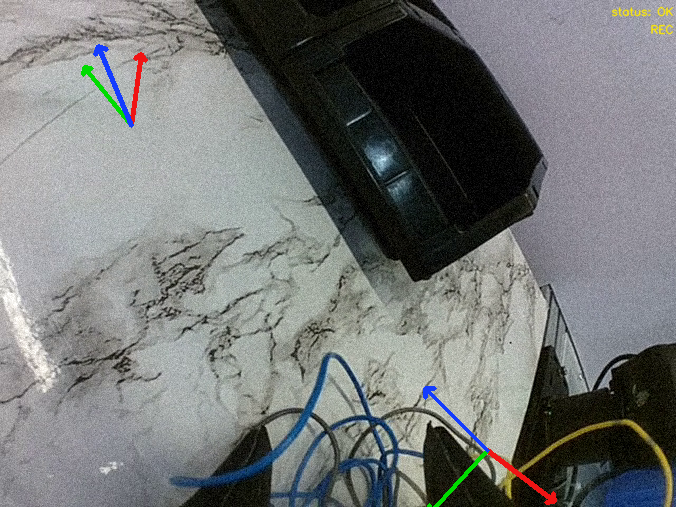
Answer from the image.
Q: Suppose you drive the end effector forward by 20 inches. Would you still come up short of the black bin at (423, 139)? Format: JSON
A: {"value": false}
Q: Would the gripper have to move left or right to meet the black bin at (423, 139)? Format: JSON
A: {"value": "right"}
